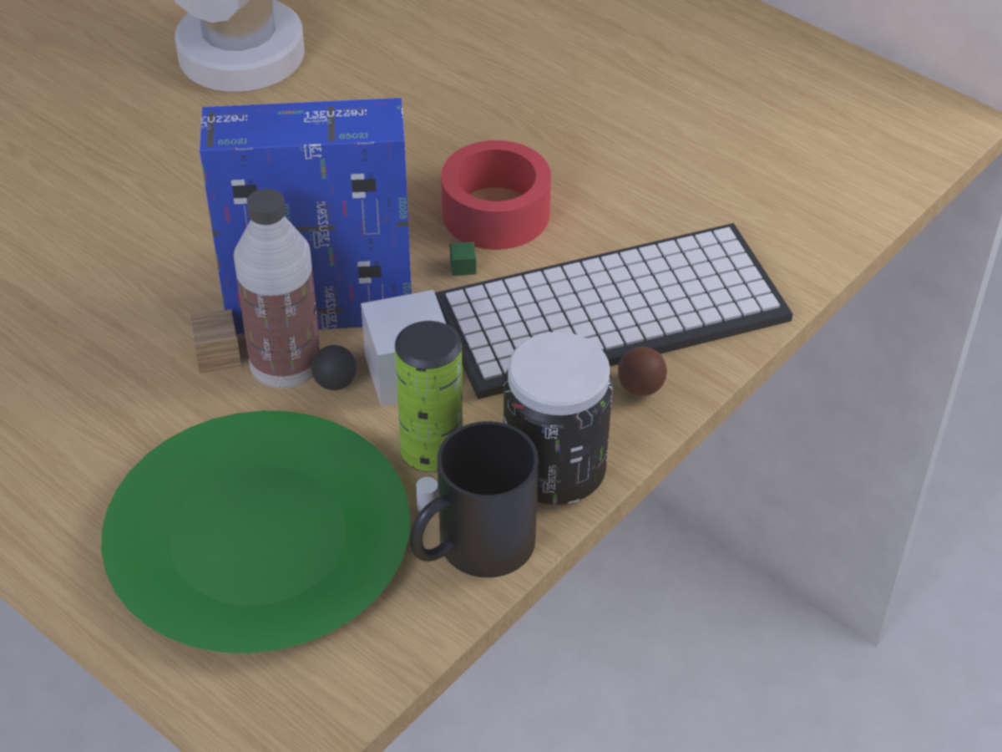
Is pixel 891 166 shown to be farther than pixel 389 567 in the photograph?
Yes

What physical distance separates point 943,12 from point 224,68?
29.14 inches

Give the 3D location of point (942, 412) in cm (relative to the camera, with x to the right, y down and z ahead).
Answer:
(53.7, 4.4, 208.3)

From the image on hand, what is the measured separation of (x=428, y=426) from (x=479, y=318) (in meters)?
0.18

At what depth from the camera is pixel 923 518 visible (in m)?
2.61

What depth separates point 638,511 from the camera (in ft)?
8.57

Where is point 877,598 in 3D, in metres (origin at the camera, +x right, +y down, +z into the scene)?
(0.523, 0.309, 2.380)

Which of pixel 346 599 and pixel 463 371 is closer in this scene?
pixel 346 599

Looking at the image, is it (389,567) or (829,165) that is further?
(829,165)

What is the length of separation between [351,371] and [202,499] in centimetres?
17.2

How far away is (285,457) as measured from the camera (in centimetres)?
143.6

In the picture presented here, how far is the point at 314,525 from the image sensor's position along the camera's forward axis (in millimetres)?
1390

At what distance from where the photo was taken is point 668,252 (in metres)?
1.60

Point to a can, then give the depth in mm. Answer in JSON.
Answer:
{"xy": [427, 390], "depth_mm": 1356}

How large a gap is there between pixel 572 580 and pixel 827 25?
0.98 meters

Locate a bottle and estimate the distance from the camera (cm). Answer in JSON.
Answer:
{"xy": [276, 294], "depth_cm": 141.7}

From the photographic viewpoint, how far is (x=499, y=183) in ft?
5.51

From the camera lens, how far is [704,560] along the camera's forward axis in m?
2.55

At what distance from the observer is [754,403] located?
2318mm
